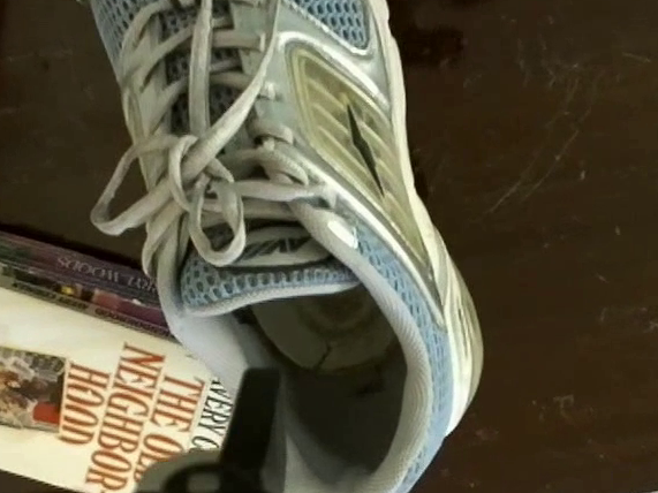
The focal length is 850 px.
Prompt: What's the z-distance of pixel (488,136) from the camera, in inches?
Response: roughly 17.9 inches

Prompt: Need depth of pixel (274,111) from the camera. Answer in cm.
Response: roughly 25.9 centimetres

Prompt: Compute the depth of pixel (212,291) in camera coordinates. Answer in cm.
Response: roughly 24.9 centimetres

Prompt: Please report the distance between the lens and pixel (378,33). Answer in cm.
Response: roughly 30.1 centimetres

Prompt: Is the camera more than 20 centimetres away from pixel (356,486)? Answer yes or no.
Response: yes

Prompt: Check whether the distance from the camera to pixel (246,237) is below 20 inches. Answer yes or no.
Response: yes

